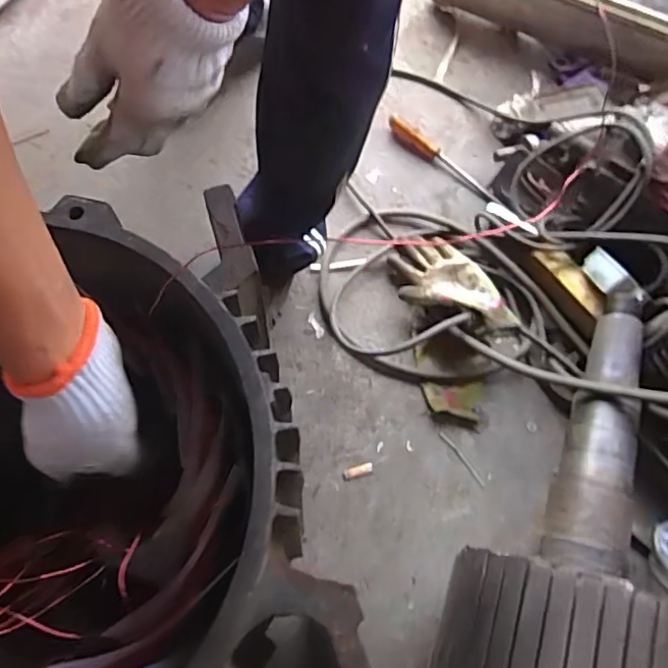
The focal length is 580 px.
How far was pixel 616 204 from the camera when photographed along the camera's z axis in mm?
823

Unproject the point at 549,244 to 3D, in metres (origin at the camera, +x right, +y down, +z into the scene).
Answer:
(0.307, -0.127, 0.878)

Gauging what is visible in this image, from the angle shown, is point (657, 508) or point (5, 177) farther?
point (657, 508)

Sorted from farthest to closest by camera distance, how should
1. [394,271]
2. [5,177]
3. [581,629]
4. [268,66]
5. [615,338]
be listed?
1. [394,271]
2. [615,338]
3. [268,66]
4. [581,629]
5. [5,177]

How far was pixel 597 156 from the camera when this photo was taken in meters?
0.839

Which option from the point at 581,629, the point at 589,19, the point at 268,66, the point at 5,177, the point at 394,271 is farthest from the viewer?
the point at 589,19

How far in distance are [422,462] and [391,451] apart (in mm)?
44

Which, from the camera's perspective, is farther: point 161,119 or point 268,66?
point 268,66

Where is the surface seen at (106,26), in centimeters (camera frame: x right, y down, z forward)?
(-13.8, -18.6, 34.4)

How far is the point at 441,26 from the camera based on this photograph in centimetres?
111.8

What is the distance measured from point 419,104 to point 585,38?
1.064 feet

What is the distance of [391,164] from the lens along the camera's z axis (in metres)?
0.998

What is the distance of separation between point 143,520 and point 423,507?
18.21 inches

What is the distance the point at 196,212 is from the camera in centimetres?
91.7

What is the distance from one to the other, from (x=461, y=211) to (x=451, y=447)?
388mm

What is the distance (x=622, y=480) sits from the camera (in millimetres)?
646

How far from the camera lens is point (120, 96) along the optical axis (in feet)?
1.232

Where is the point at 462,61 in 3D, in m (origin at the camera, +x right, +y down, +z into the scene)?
(0.232, -0.500, 1.117)

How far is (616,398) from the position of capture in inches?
27.35

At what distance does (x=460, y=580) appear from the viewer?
605 millimetres

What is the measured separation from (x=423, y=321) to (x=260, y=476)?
23.49 inches

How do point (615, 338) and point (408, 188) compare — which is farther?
point (408, 188)

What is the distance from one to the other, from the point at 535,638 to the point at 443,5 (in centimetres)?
107.5
